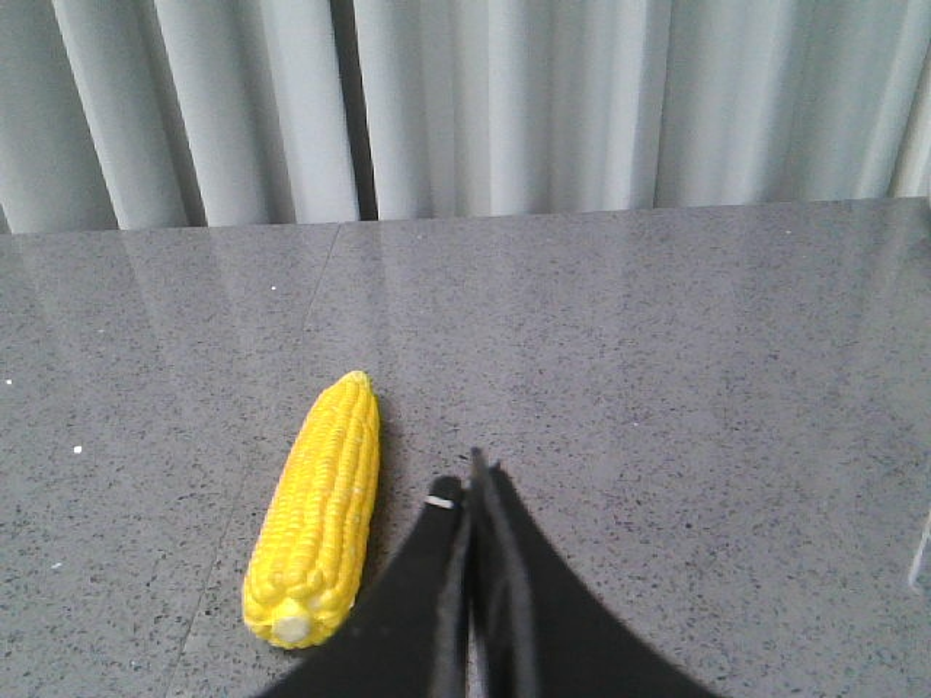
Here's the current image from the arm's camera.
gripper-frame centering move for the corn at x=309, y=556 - left: 0.066 metres, down: 0.117 metres
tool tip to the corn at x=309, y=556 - 0.196 metres
